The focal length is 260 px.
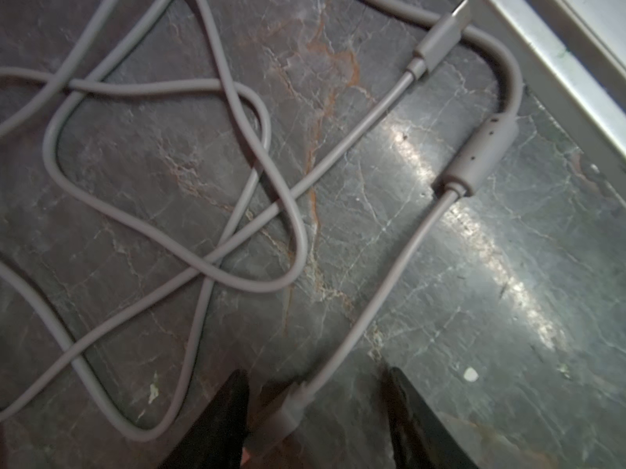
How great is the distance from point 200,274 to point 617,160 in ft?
0.528

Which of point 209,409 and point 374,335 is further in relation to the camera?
point 374,335

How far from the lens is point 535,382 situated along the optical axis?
92mm

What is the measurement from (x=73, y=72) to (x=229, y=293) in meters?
0.117

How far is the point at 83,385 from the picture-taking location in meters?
0.116

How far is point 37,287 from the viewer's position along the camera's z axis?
12.1 cm

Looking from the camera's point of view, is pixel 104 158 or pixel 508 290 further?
pixel 104 158

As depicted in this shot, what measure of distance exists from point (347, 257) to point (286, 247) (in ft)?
0.079

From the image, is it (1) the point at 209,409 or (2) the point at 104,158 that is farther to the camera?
(2) the point at 104,158

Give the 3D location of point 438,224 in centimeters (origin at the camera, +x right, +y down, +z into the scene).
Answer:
(4.7, -0.4, 9.8)

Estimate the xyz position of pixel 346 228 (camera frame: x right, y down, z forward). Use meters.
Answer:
(0.013, -0.002, 0.103)

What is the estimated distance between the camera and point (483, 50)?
9.8 cm

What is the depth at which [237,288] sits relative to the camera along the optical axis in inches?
4.10

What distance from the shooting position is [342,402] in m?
0.101

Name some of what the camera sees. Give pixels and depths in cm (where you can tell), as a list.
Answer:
- metal rail [613,92]: 9.2 cm
- loose grey cable [171,243]

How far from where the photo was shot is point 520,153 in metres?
0.096

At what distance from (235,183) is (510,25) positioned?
4.70 inches

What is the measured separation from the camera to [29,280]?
0.121 meters
